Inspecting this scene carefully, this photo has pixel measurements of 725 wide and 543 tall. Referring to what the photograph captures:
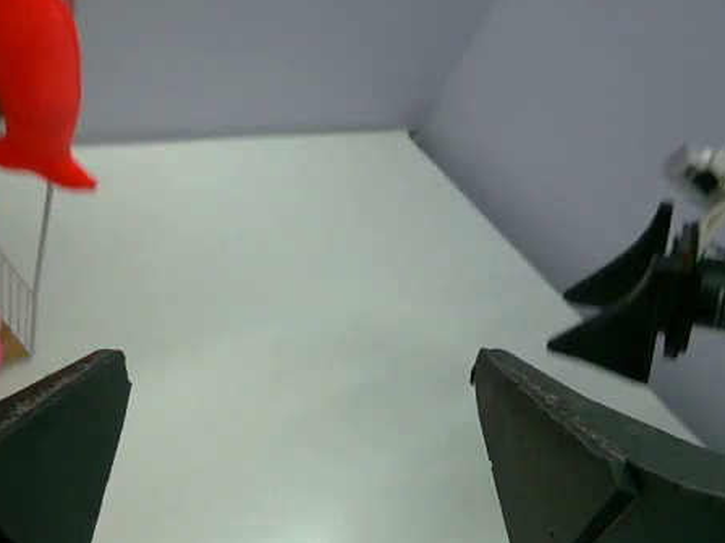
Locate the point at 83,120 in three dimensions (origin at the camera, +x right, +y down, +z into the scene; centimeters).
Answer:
(-31.7, -17.2, 70.3)

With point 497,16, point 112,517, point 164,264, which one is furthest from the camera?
point 497,16

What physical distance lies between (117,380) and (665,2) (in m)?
0.887

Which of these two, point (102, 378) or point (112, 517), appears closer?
point (102, 378)

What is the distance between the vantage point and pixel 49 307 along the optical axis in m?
0.541

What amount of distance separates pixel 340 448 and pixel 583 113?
0.615 meters

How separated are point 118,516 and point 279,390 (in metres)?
0.187

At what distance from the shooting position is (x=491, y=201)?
3.446ft

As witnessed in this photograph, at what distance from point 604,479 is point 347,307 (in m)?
0.627

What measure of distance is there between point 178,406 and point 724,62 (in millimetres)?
741

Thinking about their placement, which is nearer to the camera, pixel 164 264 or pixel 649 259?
pixel 649 259

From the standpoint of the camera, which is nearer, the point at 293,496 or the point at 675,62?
the point at 293,496

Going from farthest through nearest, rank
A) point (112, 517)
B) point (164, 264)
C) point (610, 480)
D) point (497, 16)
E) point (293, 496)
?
point (497, 16) > point (164, 264) > point (293, 496) > point (112, 517) > point (610, 480)

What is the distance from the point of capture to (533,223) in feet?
3.295

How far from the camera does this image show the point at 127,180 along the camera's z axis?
2.283ft

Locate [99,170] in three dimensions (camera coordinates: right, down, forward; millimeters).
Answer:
(-293, -112, 689)

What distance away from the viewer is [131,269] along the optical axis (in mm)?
612

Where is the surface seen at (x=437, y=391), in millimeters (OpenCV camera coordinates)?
(79, 129, 678)

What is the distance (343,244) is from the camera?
784mm

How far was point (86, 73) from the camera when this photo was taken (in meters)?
0.661

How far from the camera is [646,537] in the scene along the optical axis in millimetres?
71

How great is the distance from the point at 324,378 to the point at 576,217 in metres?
0.515

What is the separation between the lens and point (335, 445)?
22.56 inches
